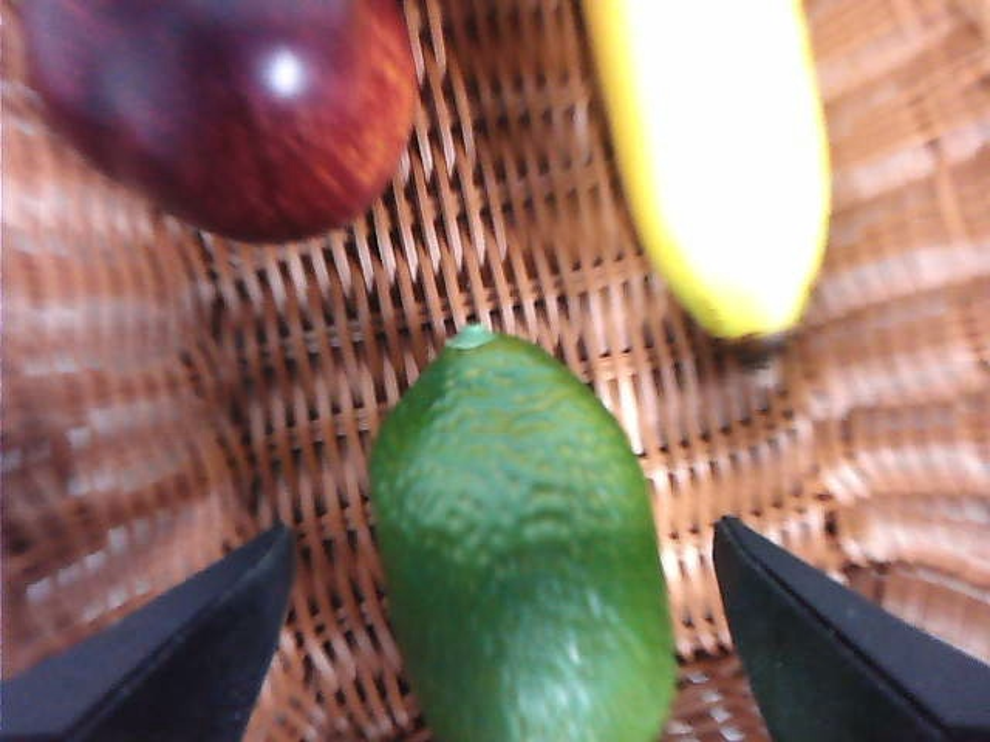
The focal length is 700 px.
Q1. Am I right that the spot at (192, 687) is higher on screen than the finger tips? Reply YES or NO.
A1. NO.

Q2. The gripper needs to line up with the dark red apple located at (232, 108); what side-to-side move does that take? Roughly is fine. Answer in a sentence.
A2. The lateral move that lines the hand up with the dark red apple located at (232, 108) is 0.04 metres to the left.

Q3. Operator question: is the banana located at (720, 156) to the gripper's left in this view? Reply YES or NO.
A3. NO

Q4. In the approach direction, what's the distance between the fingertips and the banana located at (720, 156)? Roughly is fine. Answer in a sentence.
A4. The forward offset of the banana located at (720, 156) from the gripper's fingertips along the gripper's axis is 0.04 metres.

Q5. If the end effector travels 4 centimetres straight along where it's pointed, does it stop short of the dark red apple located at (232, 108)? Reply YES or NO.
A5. NO

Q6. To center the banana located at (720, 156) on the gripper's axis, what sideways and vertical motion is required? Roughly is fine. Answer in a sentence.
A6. The alignment correction needed for the banana located at (720, 156) in the end effector's frame is 0.04 metres to the right and 0.06 metres up.

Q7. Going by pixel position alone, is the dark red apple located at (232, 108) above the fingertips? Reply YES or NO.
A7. YES.

